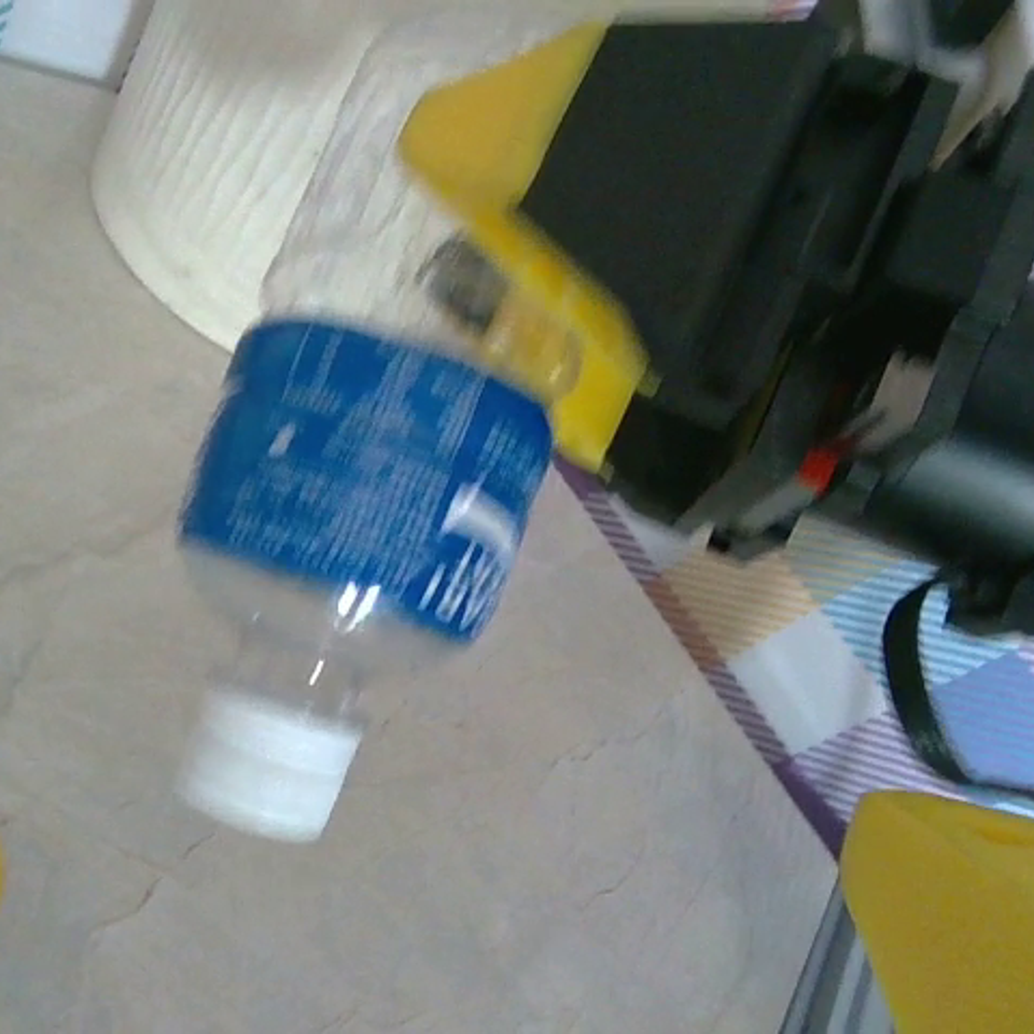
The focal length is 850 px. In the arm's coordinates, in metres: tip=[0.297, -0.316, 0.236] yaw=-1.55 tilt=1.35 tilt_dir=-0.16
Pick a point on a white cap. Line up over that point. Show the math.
White cap: at (263, 770)
Where the gripper would land: below the picture
Error right in the picture ≈ 0.005 m
Error up in the picture ≈ 0.034 m
Picture right, in the arm's axes = (cos(yaw), sin(yaw)) = (cos(-1.55), sin(-1.55)) = (0.021, -1.000)
Picture up, in the arm's axes = (-sin(yaw), cos(yaw)) = (1.000, 0.021)
Move = error right · picture right + error up · picture up = 0.005 · (0.021, -1.000) + 0.034 · (1.000, 0.021) = (0.034, -0.004) m
New position = tip + move = (0.297, -0.316) + (0.034, -0.004) = (0.331, -0.320) m
Distance to move = √(0.034² + (-0.004)²) = 0.034 m
Already lined up (within 0.02 m)? 0.034 ≥ 0.02, so no
